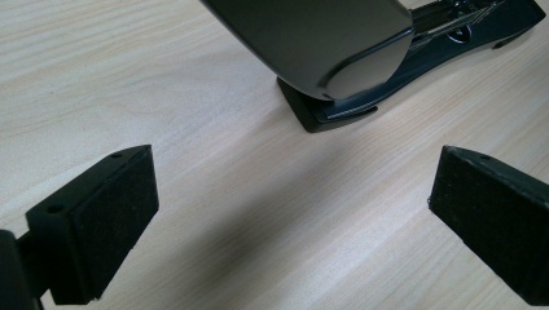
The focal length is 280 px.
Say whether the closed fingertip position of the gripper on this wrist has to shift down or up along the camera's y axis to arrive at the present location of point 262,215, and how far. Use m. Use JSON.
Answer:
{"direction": "down", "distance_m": 0.030}

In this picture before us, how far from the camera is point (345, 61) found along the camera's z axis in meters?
0.10

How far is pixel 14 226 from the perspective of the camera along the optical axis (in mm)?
128

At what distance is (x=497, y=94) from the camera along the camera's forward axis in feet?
0.69

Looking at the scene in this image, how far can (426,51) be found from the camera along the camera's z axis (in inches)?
7.40

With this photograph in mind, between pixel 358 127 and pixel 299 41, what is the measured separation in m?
0.12

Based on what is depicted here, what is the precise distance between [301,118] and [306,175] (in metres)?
0.04

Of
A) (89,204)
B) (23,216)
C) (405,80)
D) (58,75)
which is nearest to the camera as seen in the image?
(89,204)

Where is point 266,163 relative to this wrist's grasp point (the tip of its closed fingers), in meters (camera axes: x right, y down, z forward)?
(-0.015, 0.003, 0.049)

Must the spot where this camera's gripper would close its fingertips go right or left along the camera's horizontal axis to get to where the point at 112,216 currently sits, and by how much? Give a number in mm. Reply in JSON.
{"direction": "left", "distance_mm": 51}

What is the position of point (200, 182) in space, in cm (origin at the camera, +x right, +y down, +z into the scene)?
(-4.0, 1.5, 15.0)

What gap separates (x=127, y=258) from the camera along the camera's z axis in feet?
0.43

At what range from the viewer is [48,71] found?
15.3 cm

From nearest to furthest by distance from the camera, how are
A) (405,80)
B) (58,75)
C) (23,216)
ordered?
(23,216), (58,75), (405,80)

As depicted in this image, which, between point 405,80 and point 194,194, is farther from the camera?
point 405,80

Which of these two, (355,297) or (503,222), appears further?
(355,297)

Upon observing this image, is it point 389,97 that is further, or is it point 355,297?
point 389,97

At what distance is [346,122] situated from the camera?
0.565 feet

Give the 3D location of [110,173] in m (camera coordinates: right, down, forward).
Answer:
(-0.043, 0.005, 0.073)

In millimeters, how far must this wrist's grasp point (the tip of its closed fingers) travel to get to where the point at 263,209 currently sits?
51

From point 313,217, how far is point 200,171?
67 millimetres

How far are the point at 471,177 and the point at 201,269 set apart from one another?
12.0 centimetres

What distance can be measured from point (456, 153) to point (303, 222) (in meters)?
0.09

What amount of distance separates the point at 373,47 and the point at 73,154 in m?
0.15

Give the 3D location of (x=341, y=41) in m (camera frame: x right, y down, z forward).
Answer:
(0.019, -0.033, 0.082)

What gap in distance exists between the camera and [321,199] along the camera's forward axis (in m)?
0.16

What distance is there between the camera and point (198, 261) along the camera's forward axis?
0.454ft
